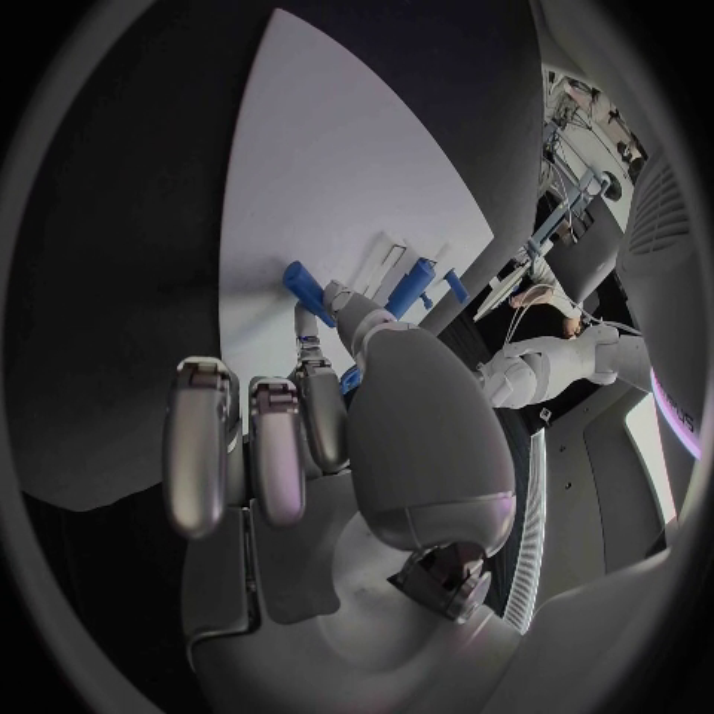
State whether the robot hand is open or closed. Partly open
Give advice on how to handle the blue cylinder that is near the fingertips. Grip it gently around its sides so that it doesn't roll or slip away.
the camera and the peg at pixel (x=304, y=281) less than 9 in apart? Yes
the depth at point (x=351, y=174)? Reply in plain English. From the viewpoint of this photo, point (x=351, y=174) is 3.6 in away.
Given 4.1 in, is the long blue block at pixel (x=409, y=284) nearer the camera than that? No
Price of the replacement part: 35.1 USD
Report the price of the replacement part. The replacement part is priced at 35.1 USD.
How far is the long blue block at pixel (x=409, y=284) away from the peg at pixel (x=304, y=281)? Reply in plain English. Going straight from the long blue block at pixel (x=409, y=284) to the peg at pixel (x=304, y=281) covers 4.1 in.
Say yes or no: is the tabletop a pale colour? Yes, the tabletop is pale, looking white or light grey.
